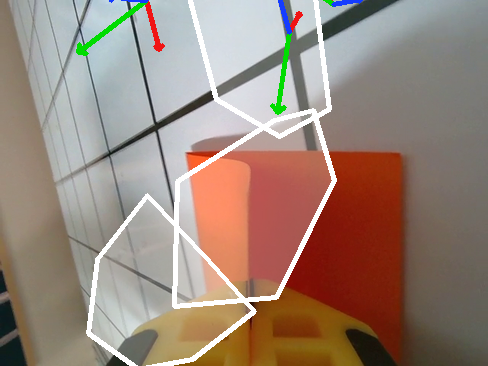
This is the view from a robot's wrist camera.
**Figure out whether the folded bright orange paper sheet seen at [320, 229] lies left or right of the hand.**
Going by the photo, right.

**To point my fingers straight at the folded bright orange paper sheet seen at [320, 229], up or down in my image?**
The answer is up.

